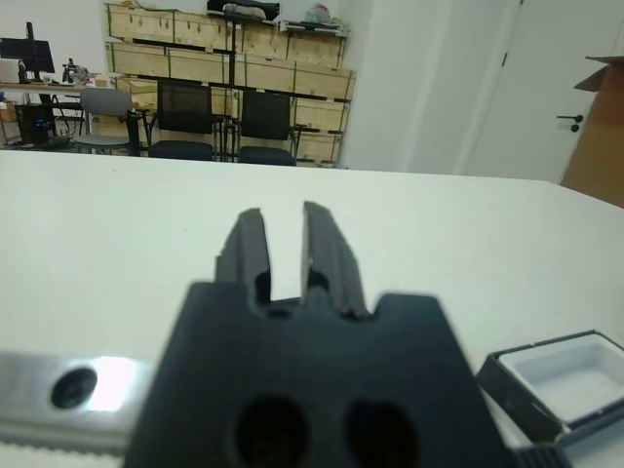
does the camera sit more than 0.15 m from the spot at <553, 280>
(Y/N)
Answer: Y
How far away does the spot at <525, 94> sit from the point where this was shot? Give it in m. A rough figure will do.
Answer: 2.6
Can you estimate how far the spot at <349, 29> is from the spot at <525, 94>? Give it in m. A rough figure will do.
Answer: 1.8
